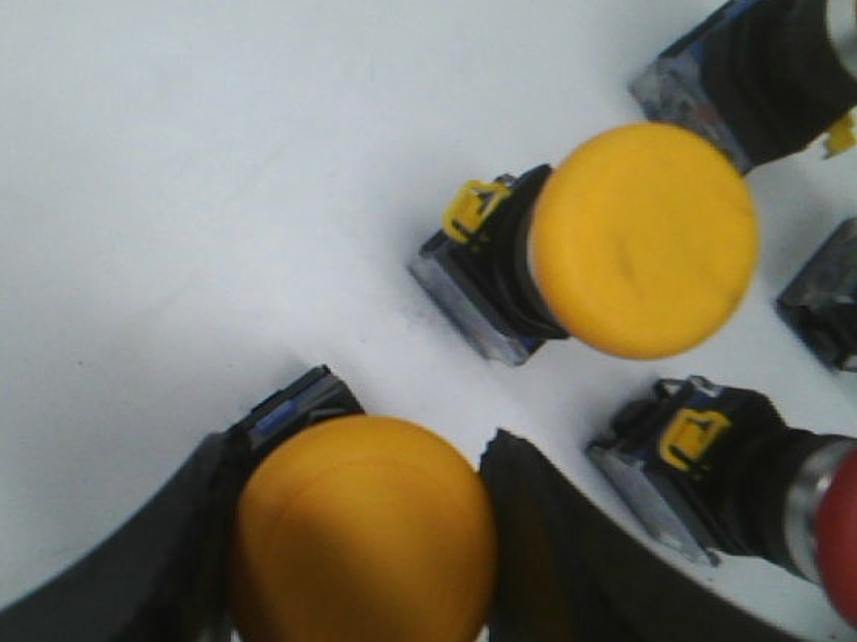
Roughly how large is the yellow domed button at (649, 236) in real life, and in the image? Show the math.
Actual size ≈ 3.7 cm
Edge pixels: (562, 324), (725, 160)
Size in the image = √((725 − 562)² + (324 − 160)²) = 231 px
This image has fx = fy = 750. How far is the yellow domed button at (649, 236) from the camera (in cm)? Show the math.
Distance from the camera = focal length × actual size / size in the image = 750 × 3.7 / 231 = 12.0 cm
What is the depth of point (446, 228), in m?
0.155
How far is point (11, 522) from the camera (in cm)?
16.7
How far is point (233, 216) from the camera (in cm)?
17.9
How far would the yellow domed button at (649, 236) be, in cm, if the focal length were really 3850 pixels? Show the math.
Distance from the camera = focal length × actual size / size in the image = 3850 × 3.7 / 231 = 61.7 cm
